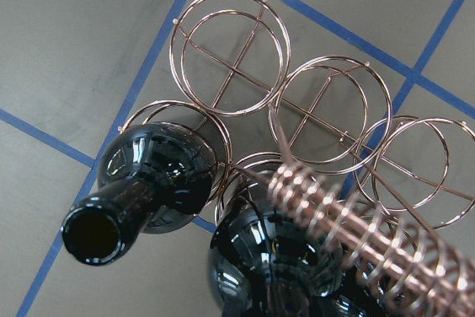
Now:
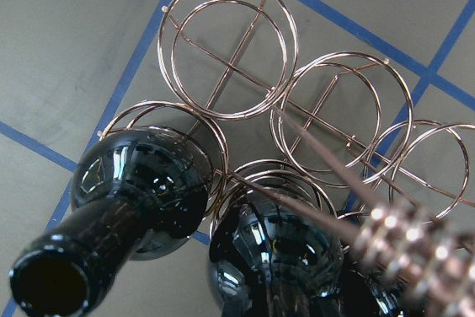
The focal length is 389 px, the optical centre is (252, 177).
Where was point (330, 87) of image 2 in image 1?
[324, 87]
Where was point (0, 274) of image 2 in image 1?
[22, 262]
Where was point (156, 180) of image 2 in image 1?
[169, 165]
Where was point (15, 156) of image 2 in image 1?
[37, 153]
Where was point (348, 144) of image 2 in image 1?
[341, 139]
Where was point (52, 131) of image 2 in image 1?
[71, 129]
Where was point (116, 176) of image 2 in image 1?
[136, 160]
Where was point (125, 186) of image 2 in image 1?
[143, 168]
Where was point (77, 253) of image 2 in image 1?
[111, 209]
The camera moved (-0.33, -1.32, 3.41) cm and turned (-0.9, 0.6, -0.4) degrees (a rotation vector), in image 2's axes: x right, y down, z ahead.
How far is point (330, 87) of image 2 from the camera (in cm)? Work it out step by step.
In image 1: (324, 87)
Lens distortion: small
With the camera's turn undone = (324, 87) rotated by (0.9, -0.6, 0.4) degrees = (321, 81)
Disparity in x = 321 - 330 = -9 px, too small to triangulate
Depth by eye ≈ 35.6 cm
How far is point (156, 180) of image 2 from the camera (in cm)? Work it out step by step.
In image 1: (169, 165)
Lens distortion: small
With the camera's turn undone = (169, 165) rotated by (0.9, -0.6, 0.4) degrees = (165, 158)
Disparity in y = 158 - 180 = -22 px
Pixels from centre = 158 - 177 = -19 px
Depth = (focal length × move down - pixels from centre × move ahead) / disparity = (389 × (-1.32) - (-19) × 3.41) / (-22) = (-513.48 - (-64.79)) / (-22) = -448.69 / (-22) = 20.4 cm
